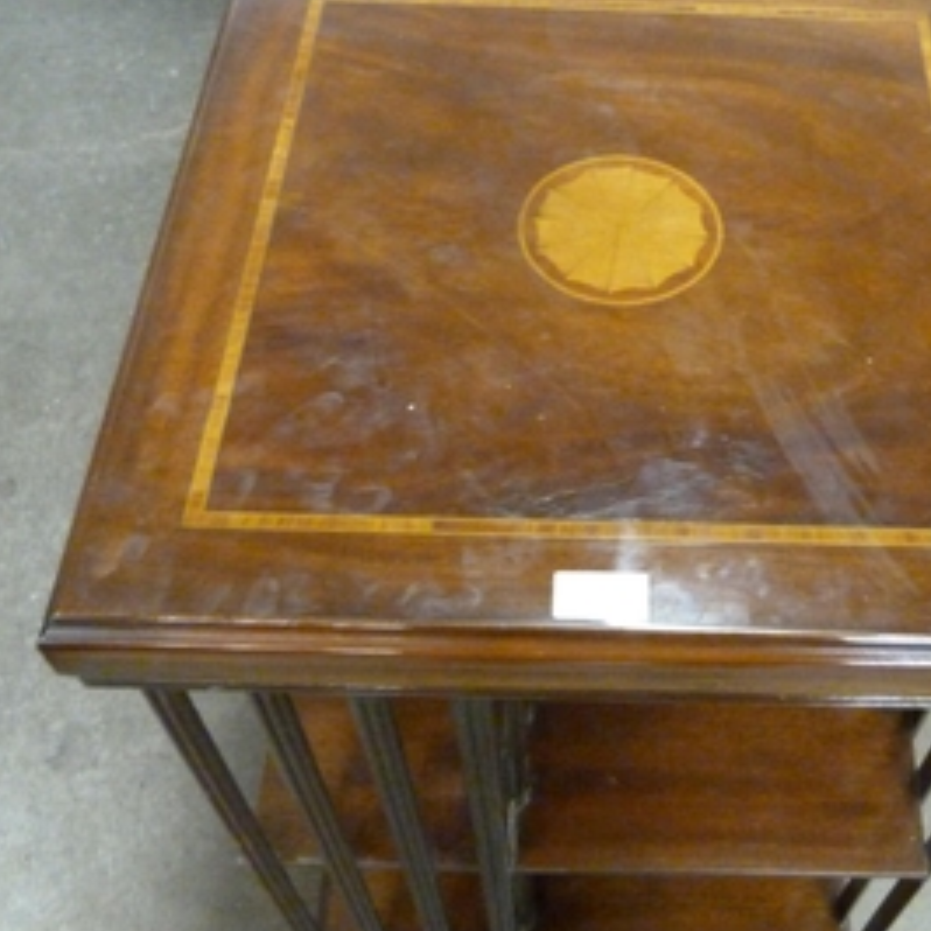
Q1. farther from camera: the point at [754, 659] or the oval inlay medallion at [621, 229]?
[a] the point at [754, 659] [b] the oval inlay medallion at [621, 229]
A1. b

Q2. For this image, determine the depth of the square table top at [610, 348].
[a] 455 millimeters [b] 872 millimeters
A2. b

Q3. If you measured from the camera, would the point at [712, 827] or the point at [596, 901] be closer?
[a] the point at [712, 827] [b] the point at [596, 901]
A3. a

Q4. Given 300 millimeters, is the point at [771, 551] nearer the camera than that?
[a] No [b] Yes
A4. a

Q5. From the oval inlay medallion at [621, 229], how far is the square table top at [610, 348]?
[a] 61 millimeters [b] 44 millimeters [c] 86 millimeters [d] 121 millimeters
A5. c

